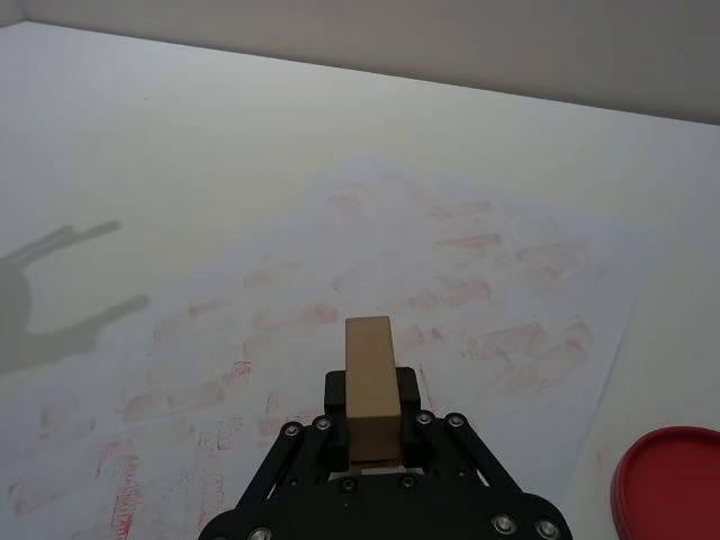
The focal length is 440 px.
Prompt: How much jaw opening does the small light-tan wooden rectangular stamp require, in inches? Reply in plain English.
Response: Best guess: 0.7 inches.

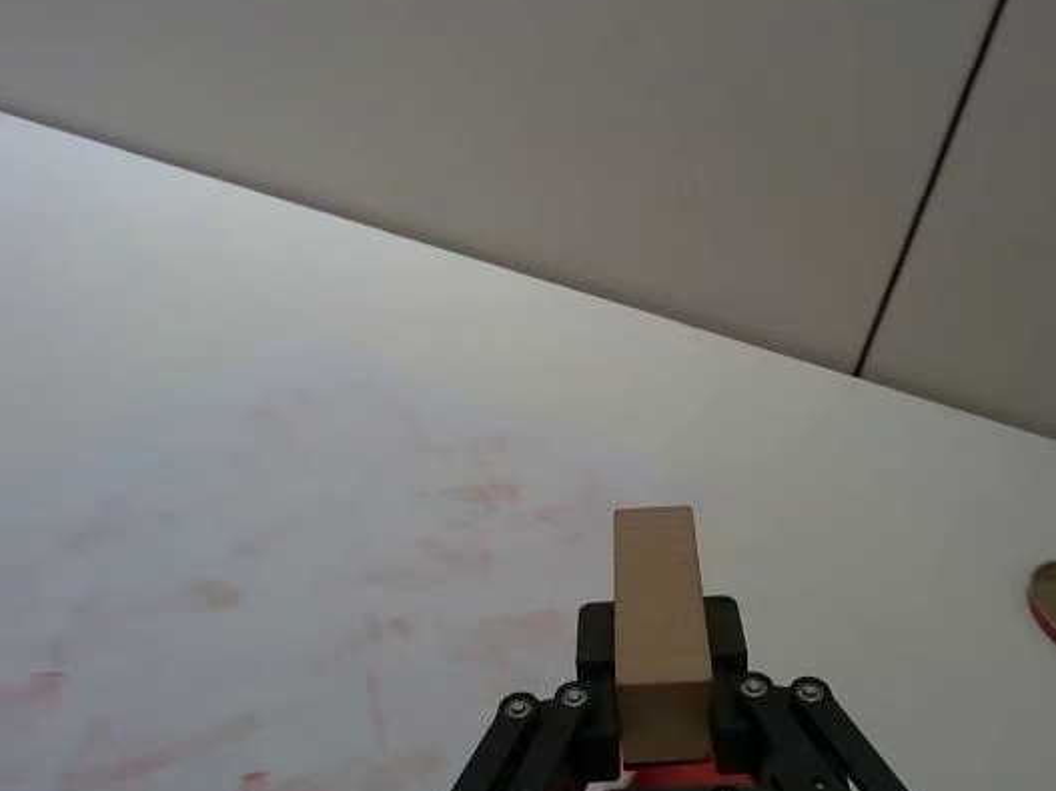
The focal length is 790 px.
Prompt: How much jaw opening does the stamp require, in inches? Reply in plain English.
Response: Best guess: 0.7 inches.

